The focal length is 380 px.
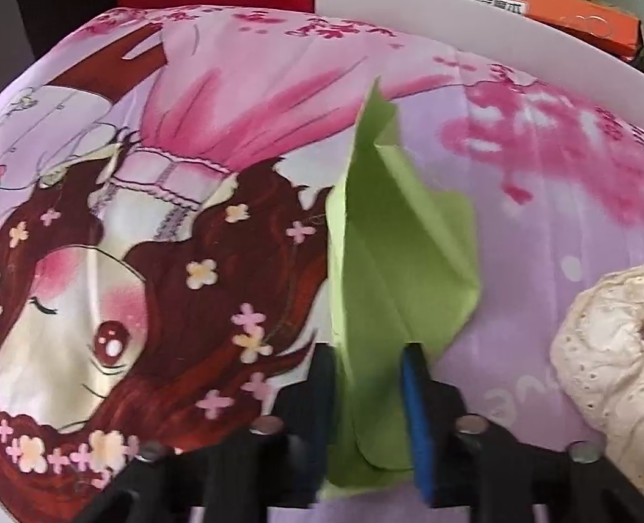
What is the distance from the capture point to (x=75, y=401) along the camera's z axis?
113 mm

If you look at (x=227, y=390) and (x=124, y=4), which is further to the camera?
(x=124, y=4)

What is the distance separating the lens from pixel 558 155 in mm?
188

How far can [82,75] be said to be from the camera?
0.691 ft

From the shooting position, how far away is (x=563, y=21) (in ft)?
0.779

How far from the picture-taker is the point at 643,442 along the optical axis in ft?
0.240

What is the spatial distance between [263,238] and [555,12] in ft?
1.099

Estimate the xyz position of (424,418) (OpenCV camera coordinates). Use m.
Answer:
(0.024, 0.037, 0.081)

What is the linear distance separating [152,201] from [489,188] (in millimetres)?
162

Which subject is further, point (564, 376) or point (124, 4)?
point (124, 4)

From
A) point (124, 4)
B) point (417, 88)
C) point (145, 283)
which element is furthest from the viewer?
point (124, 4)

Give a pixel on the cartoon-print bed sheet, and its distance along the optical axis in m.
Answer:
(77, 217), 0.154 m

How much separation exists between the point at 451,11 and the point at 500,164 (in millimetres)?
182

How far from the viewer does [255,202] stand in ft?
0.530

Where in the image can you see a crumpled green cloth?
(396, 235)

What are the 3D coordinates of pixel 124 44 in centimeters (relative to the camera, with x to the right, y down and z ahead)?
(-16.7, -17.4, 23.8)

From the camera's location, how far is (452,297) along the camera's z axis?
132 millimetres

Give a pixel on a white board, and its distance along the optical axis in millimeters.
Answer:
(517,40), 250 millimeters

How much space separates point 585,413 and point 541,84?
0.253 metres

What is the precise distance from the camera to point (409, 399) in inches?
3.70
